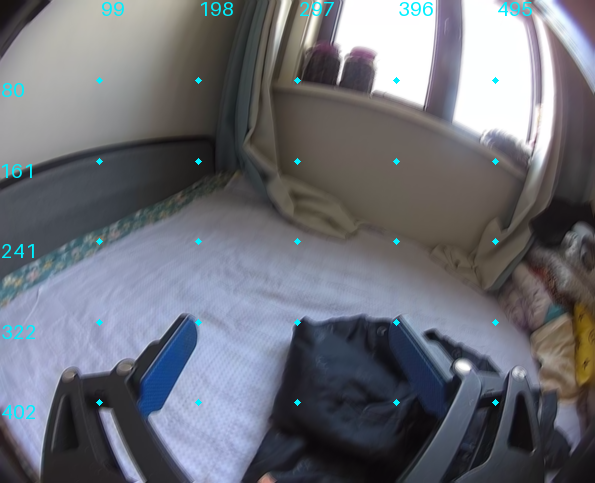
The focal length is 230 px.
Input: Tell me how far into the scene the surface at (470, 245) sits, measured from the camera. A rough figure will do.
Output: 85 cm
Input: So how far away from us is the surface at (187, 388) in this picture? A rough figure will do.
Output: 26 cm
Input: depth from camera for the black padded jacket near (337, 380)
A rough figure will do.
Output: 27 cm
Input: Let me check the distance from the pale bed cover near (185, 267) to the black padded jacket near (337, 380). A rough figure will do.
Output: 41 cm
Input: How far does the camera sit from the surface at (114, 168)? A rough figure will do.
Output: 53 cm
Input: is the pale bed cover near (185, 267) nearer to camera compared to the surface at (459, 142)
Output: yep
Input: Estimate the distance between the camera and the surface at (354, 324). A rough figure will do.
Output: 41 cm
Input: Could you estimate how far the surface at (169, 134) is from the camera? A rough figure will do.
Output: 73 cm
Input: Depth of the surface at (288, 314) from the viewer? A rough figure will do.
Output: 45 cm
